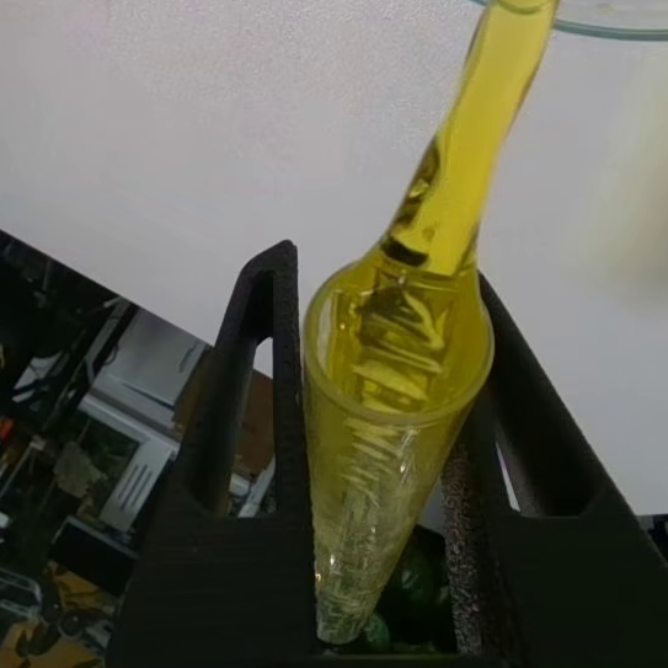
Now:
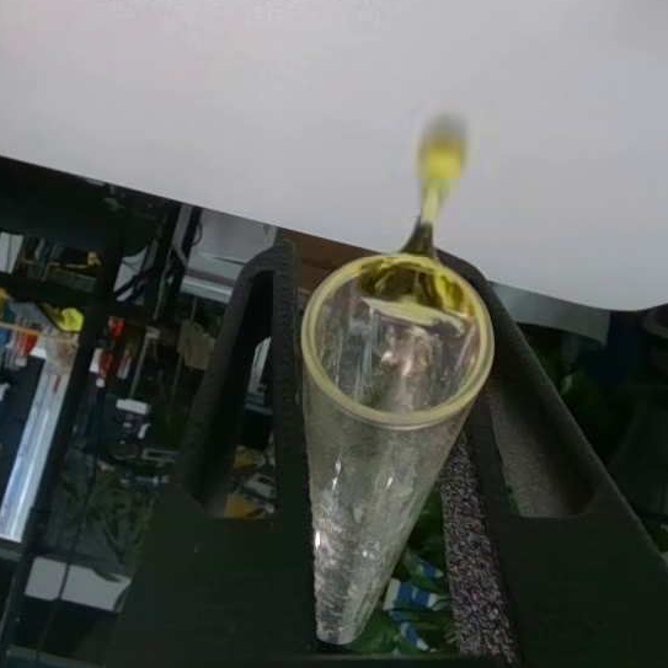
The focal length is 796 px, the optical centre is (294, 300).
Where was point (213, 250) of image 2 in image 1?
[123, 375]
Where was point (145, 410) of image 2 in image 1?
[5, 523]
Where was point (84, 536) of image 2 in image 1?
out of view
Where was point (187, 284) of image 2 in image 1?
[86, 403]
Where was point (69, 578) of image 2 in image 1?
out of view
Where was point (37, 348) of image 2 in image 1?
out of view
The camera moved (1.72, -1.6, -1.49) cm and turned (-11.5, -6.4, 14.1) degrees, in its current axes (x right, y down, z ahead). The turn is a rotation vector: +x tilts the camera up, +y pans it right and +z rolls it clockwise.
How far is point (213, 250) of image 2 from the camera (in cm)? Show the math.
Same point in image 1: (123, 375)
Lens distortion: small
Without the rotation = (123, 375) rotated by (11.5, 6.4, -14.1) degrees = (217, 244)
Disparity in y = 244 - 250 = -6 px, too small to triangulate
Depth ≈ 291.3 cm
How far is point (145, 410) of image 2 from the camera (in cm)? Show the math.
Same point in image 1: (5, 523)
Lens distortion: small
Without the rotation = (5, 523) rotated by (11.5, 6.4, -14.1) degrees = (150, 403)
Disparity in y = 403 - 410 = -7 px, too small to triangulate
Depth ≈ 269.8 cm
